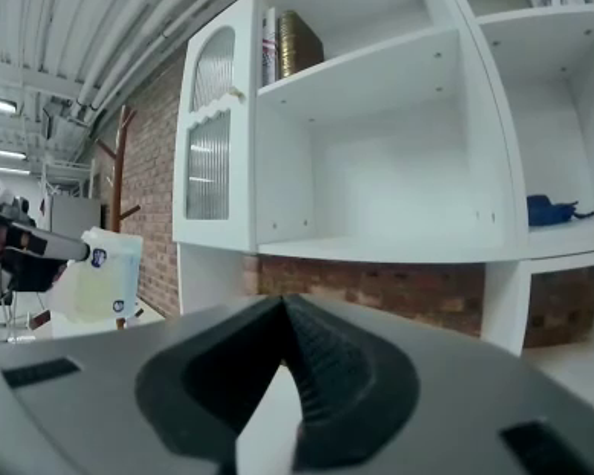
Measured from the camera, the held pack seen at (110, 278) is 10.8 in away.
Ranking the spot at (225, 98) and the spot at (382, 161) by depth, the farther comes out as the spot at (382, 161).
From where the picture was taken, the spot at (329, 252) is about 14.5 in away.
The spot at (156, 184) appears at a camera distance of 50.8 in.
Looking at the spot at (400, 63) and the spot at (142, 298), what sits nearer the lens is the spot at (400, 63).
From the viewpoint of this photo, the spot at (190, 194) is 21.2 in away.
